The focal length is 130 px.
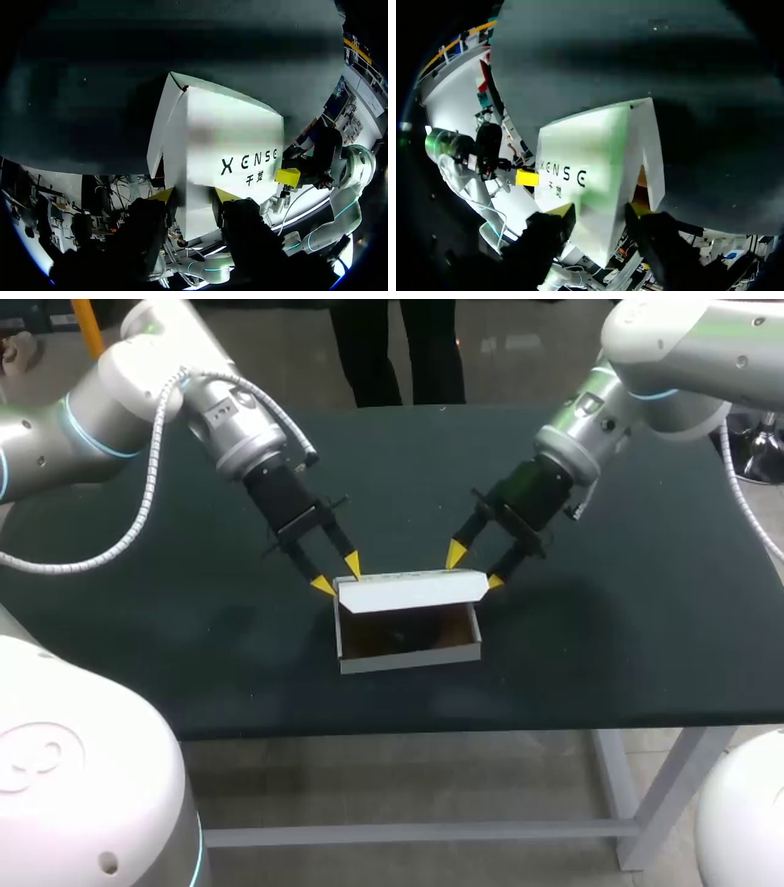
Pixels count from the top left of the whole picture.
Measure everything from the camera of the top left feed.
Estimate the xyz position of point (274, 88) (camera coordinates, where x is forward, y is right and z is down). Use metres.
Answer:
(0.177, 0.139, -0.095)

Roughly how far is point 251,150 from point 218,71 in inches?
4.36

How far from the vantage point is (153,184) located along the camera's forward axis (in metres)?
0.972

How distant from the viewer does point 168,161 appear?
13.4 cm

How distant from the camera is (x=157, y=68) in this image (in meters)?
0.104

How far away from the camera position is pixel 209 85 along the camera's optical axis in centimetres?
12.5

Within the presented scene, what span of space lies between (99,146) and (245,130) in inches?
7.80

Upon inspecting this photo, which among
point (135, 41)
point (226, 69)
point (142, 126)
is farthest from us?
point (142, 126)

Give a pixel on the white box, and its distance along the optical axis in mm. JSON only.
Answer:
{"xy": [230, 139], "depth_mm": 136}

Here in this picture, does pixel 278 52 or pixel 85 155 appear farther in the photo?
pixel 85 155

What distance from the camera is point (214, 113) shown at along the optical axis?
0.392ft

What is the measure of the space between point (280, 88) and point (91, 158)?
1.138ft

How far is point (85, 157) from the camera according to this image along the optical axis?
146mm

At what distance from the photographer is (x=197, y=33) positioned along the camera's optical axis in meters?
0.088

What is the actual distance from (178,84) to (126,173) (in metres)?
0.195

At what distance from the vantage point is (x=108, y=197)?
1.075m

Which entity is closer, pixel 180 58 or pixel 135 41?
pixel 135 41

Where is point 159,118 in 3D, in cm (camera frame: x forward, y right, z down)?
(13.9, -4.0, -2.7)
